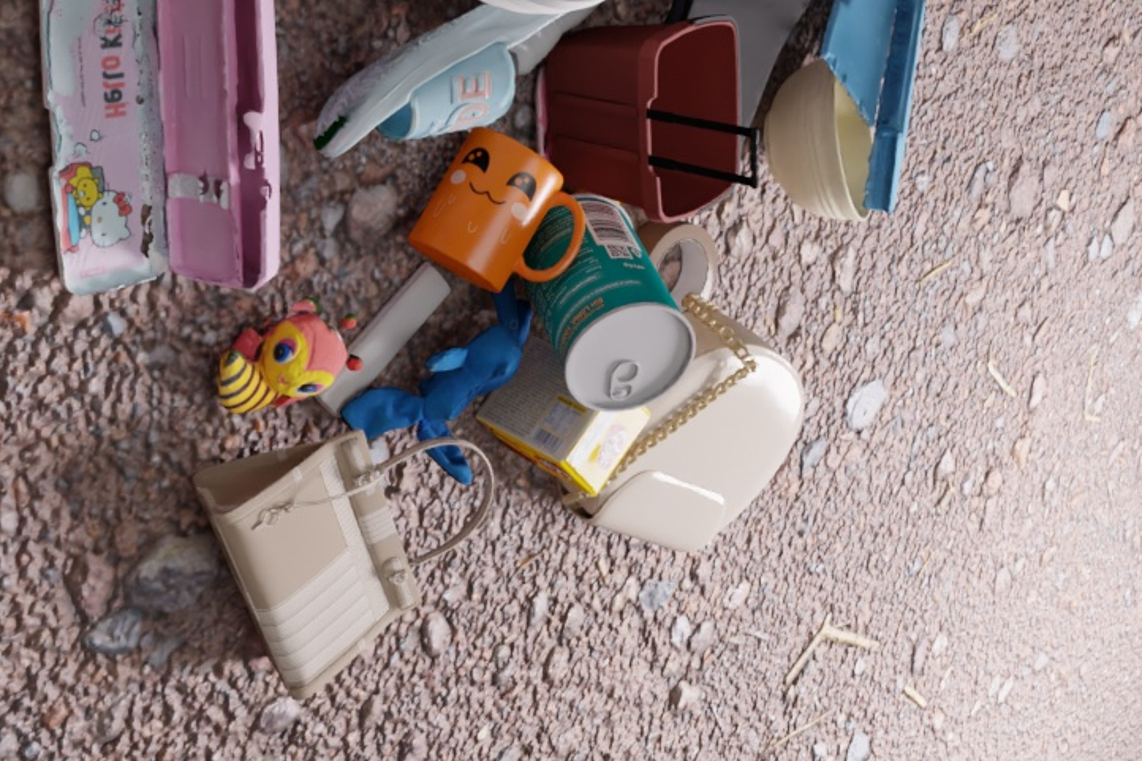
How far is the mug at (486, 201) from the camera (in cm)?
106.0
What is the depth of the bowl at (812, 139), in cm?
128.6
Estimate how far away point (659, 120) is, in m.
1.017
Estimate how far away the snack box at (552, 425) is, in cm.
115.2
